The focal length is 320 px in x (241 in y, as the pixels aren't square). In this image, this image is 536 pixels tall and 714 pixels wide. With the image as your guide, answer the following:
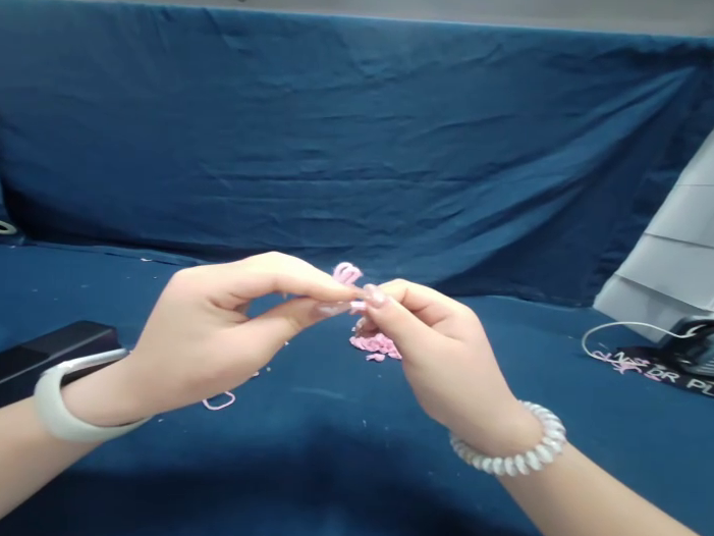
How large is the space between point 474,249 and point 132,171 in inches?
30.36

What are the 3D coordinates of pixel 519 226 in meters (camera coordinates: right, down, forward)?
(0.331, -0.116, 0.681)

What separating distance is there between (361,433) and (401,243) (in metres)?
0.503

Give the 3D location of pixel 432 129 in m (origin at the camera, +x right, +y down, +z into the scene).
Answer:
(0.139, -0.344, 0.602)

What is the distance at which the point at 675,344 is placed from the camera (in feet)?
1.785

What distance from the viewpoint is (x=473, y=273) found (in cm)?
80.1

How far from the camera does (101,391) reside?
142 millimetres

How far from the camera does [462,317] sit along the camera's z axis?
0.185 metres

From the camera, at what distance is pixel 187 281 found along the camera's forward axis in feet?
0.430

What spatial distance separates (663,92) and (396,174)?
46.4cm

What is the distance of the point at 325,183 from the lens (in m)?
0.664

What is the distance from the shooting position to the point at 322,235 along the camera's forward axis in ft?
2.369

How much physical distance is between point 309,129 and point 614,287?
0.812 meters

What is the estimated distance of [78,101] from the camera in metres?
0.601

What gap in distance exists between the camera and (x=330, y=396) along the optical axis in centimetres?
37.6

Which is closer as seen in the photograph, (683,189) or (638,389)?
(638,389)

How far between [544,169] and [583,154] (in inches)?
2.80

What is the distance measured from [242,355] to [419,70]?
26.18 inches

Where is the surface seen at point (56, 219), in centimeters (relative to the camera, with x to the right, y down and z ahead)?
(-72.5, -15.6, 72.6)
